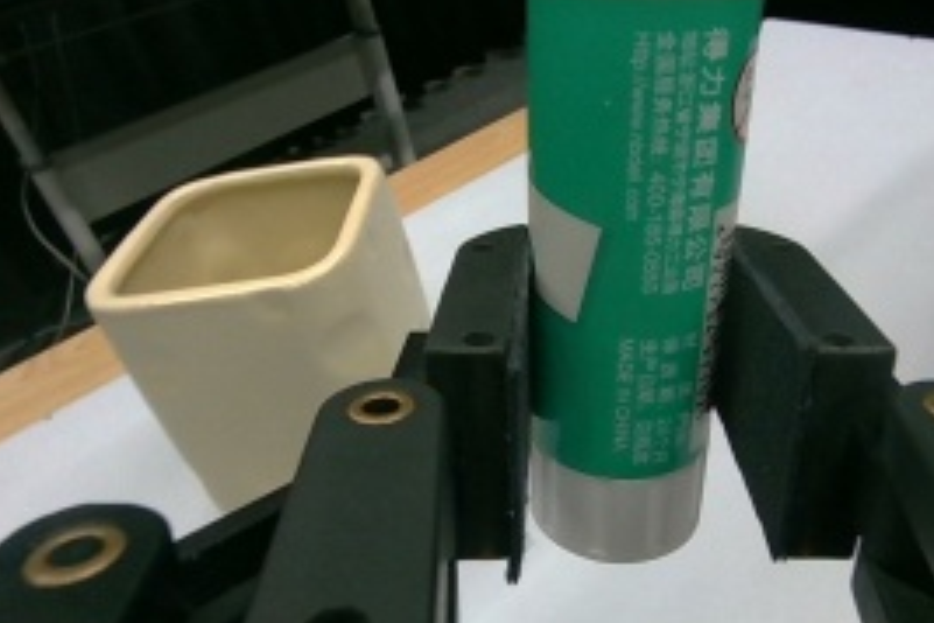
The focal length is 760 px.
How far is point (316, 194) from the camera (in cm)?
26.9
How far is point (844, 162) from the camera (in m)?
0.435
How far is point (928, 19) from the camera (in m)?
1.204
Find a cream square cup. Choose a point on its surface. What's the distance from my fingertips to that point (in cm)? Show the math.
Where the fingertips would meet: pixel (639, 369), depth ≈ 11.2 cm
Cream square cup: pixel (253, 295), depth ≈ 20.4 cm
Ahead = object depth - fingertip depth = 20.4 - 11.2 = 9.2 cm
Right of the fingertips ≈ -9.5 cm
Down from the fingertips ≈ -1.4 cm
Straight-line distance = √(ahead² + right² + down²) = √(9.2² + (-9.5)² + (-1.4)²) = 13.3 cm
